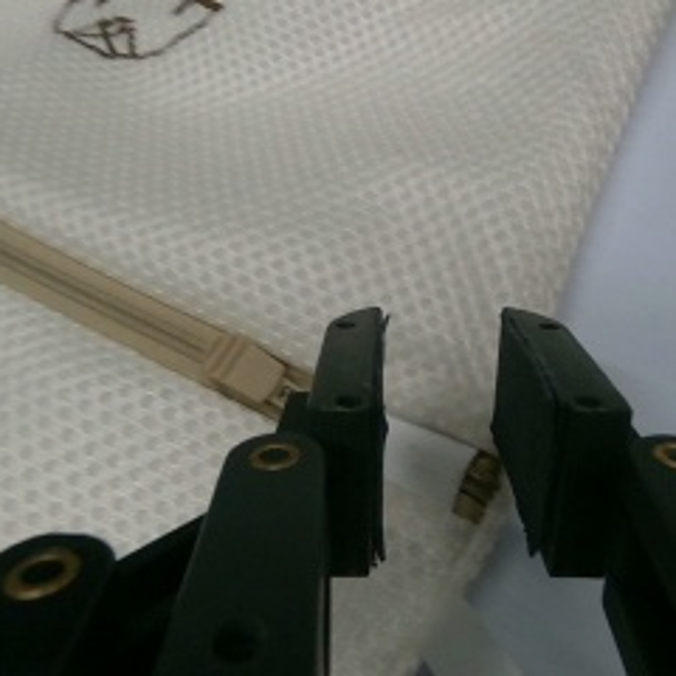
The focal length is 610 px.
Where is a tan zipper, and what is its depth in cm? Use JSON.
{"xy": [212, 356], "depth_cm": 12.2}
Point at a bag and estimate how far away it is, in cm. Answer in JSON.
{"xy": [201, 173], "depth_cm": 15.9}
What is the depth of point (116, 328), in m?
0.133
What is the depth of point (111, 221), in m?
0.150
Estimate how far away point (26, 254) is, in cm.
15.1
